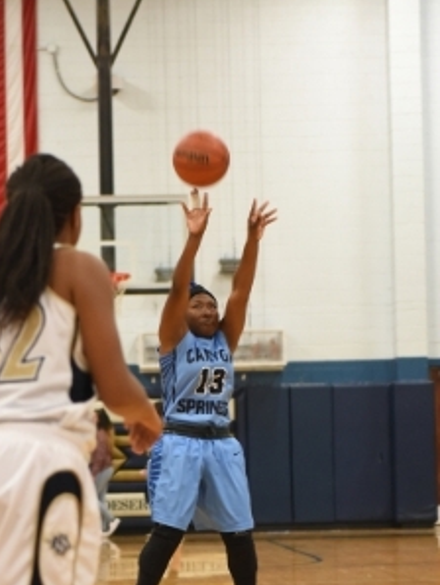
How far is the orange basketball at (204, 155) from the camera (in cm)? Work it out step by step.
Edges: (172, 159), (230, 159)
Real size ~ 31.1 cm
Apparent size = 230 - 172 = 58 px
Focal length ~ 1340 px
Depth = focal length * real size / apparent size = 1340 * 31.1 / 58 = 718.5 cm
